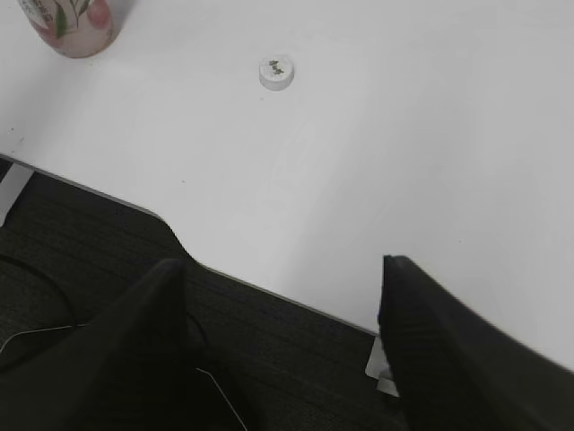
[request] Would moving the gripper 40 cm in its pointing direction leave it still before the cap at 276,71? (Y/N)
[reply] N
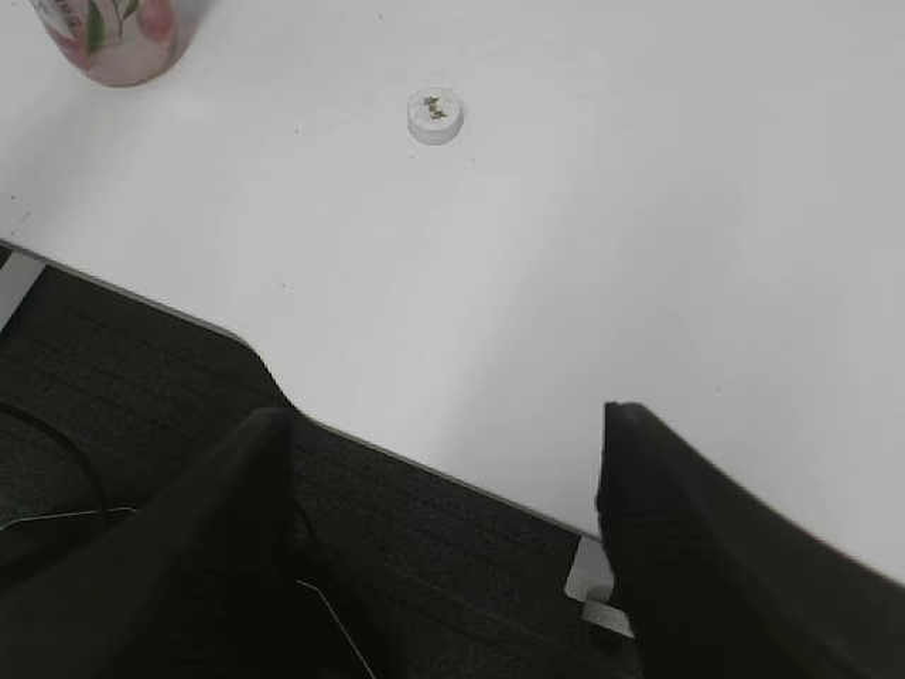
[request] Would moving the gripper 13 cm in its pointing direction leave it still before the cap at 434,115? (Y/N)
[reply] Y
